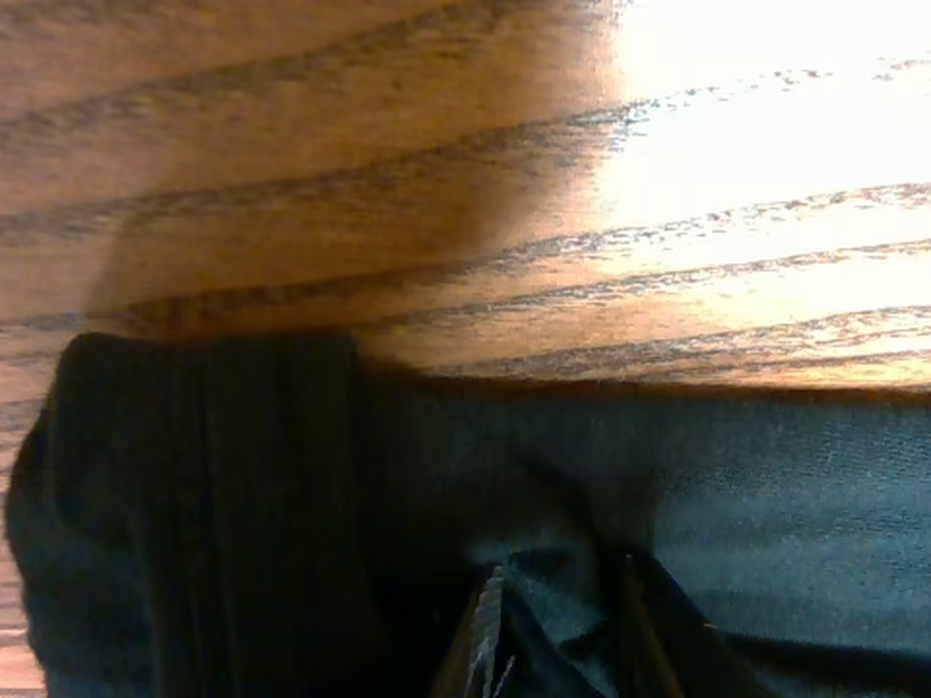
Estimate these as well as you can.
Query: Based on the wrist camera, what up or down move of the end effector aligns it with the black fabric at column 270, row 501? Round it.
Result: up 2 cm
Query: Sideways, where's the black fabric at column 270, row 501 compared to the fingertips? Round it.
Result: left 3 cm
Query: Give me the depth of the black fabric at column 270, row 501. Round it.
Result: 8 cm
